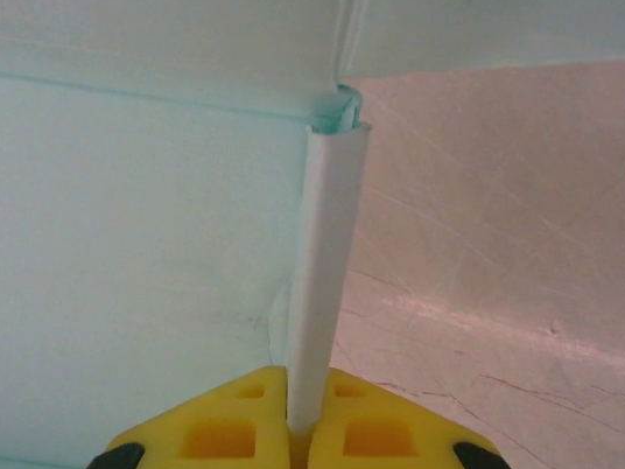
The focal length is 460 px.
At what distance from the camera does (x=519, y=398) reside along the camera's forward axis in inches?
5.25

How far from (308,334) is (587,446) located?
4.11 inches

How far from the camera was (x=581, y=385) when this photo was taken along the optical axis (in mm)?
121

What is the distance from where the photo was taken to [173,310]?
0.372 ft

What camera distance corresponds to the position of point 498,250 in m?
0.123

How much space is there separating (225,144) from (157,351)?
0.056 metres

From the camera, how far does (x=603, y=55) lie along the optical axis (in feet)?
0.303

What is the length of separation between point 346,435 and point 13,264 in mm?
96

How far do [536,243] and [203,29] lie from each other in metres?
0.096

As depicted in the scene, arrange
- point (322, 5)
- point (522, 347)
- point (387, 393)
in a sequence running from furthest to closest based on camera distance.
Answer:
1. point (522, 347)
2. point (322, 5)
3. point (387, 393)

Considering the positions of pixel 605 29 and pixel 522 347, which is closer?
pixel 605 29

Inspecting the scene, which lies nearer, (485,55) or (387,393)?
(387,393)

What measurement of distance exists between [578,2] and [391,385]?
0.126 m

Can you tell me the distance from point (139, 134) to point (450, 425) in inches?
3.45

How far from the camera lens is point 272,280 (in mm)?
110

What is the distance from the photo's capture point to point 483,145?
0.116 metres

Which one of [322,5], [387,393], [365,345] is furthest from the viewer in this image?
[365,345]

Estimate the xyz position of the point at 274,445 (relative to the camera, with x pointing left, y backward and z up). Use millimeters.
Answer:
(5, -64, -29)

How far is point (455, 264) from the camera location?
0.132 meters

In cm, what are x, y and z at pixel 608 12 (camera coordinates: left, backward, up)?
(-5.6, -8.7, 4.2)

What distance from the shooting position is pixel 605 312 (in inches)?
4.38

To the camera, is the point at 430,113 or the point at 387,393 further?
the point at 430,113

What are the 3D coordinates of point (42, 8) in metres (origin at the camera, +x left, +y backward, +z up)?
(0.064, -0.103, 0.054)
